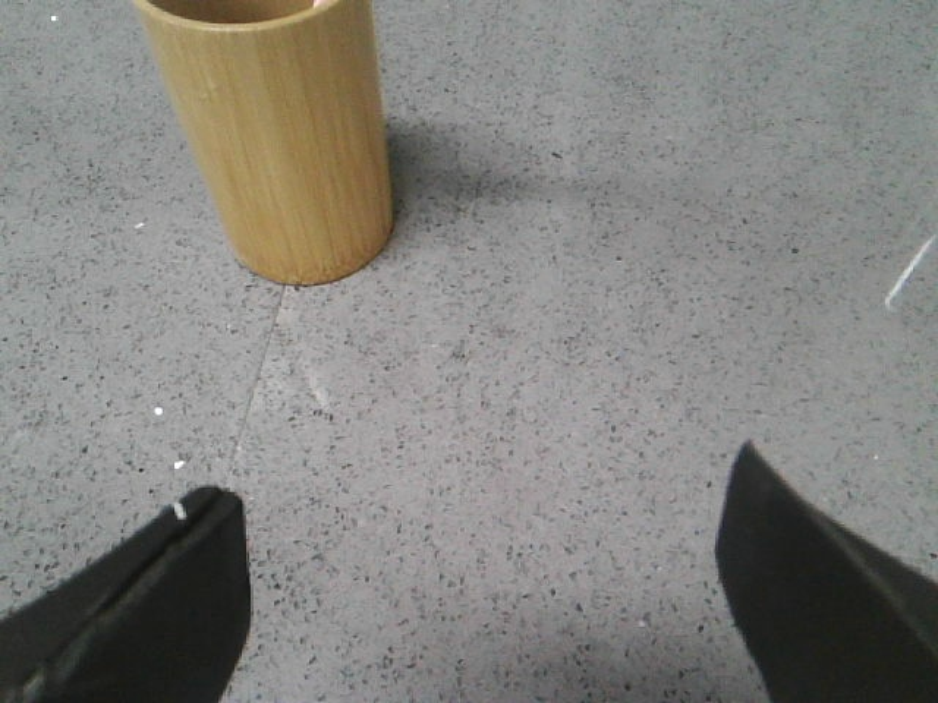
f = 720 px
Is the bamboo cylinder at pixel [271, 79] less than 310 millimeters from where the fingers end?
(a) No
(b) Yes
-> b
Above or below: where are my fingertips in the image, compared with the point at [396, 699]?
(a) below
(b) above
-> b
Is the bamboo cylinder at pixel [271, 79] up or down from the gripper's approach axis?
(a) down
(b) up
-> b
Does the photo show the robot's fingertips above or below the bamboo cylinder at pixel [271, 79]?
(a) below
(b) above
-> a
